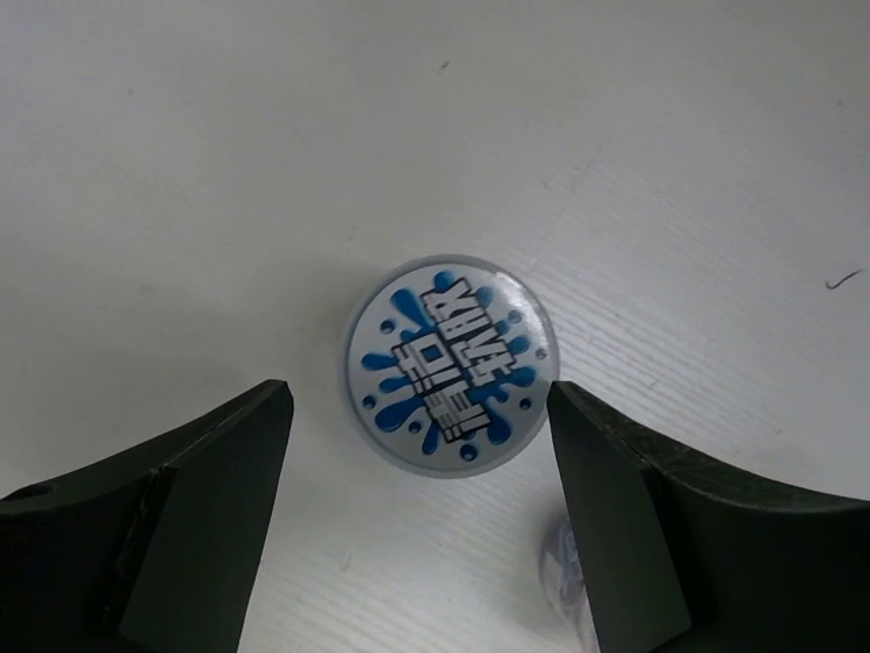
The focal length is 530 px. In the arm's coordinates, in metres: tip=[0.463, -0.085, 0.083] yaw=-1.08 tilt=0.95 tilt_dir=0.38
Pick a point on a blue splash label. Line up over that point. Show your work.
Blue splash label: pixel (449, 365)
Spot straight below the gripper: (417, 392)
Gap right in the picture ≈ 0.009 m
Gap up in the picture ≈ 0.006 m
Picture right, in the arm's axes = (cos(yaw), sin(yaw)) = (cos(-1.08), sin(-1.08)) = (0.471, -0.882)
Picture up, in the arm's axes = (-sin(yaw), cos(yaw)) = (0.882, 0.471)
Move = gap right · picture right + gap up · picture up = 0.009 · (0.471, -0.882) + 0.006 · (0.882, 0.471) = (0.010, -0.005) m
New position = tip + move = (0.463, -0.085) + (0.010, -0.005) = (0.473, -0.090) m
Length of the move = √(0.010² + (-0.005)²) = 0.011 m
Lined up to begin with (within 0.02 m)? 0.011 < 0.02, so yes
